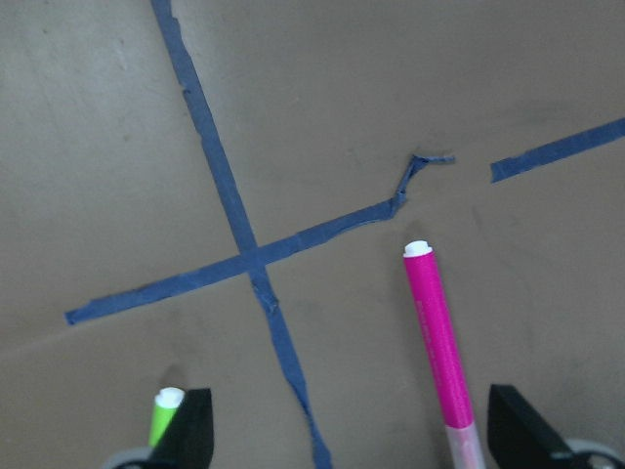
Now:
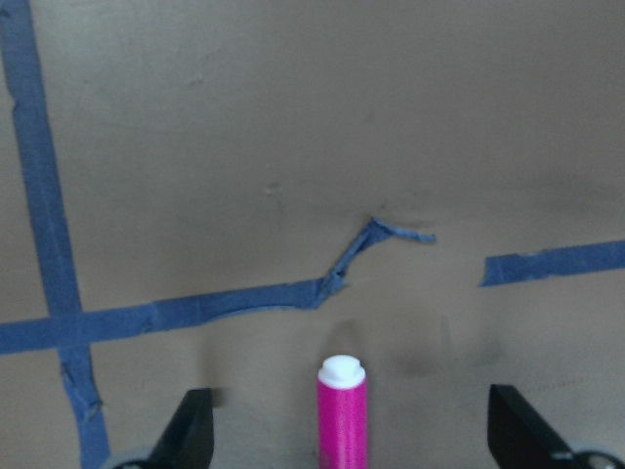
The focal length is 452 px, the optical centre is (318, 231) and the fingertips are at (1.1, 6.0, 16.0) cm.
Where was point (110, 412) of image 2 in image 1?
[284, 305]
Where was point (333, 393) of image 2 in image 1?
[415, 260]
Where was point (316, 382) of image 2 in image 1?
[403, 259]
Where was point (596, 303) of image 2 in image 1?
[571, 178]
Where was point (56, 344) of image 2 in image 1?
[246, 269]
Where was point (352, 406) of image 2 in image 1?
[429, 268]
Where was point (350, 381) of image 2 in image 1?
[424, 251]
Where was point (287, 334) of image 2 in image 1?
[378, 237]
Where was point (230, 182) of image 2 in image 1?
[325, 153]
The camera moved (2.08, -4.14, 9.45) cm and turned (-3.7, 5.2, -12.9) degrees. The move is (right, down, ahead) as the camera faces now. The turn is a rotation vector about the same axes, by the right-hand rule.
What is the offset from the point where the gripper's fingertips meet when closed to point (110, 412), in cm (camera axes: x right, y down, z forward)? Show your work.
Match in image 1: (284, 305)
Lens distortion: small
Without the rotation = (284, 305) rotated by (3.7, -5.2, 12.9) degrees = (231, 262)
Disparity in y = 262 - 412 = -150 px
Pixels from centre = 262 - 231 = 31 px
Depth = (focal length * move down - pixels from centre * move ahead) / disparity = (452 * (-4.14) - 31 * 9.45) / (-150) = (-1871.28 - 292.95) / (-150) = -2164.23 / (-150) = 14.4 cm
Right of the camera = (x - centre x) * depth / focal length = (110 - 318) * 14.4 / 452 = -6.6 cm
Down from the camera = (y - centre y) * depth / focal length = (412 - 231) * 14.4 / 452 = 5.8 cm
From the fingertips = (right, down, depth) - fingertips = (-6.6, 5.8, 14.4) - (1.1, 6.0, 16.0) = (-7.7, -0.2, -1.6) cm
Would closing now pinch that exact spot? no
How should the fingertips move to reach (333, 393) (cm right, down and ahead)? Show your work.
Match in image 1: (415, 260)
Lens distortion: small
Without the rotation = (415, 260) rotated by (3.7, -5.2, 12.9) degrees = (367, 247)
Disparity in y = 247 - 393 = -146 px
Pixels from centre = 247 - 231 = 16 px
Depth = (focal length * move down - pixels from centre * move ahead) / disparity = (452 * (-4.14) - 16 * 9.45) / (-146) = (-1871.28 - 151.2) / (-146) = -2022.48 / (-146) = 13.9 cm
Right of the camera = (x - centre x) * depth / focal length = (333 - 318) * 13.9 / 452 = 0.5 cm
Down from the camera = (y - centre y) * depth / focal length = (393 - 231) * 13.9 / 452 = 5.0 cm
From the fingertips = (right, down, depth) - fingertips = (0.5, 5.0, 13.9) - (1.1, 6.0, 16.0) = (-0.6, -1.0, -2.1) cm
Would closing now pinch that exact spot? maybe
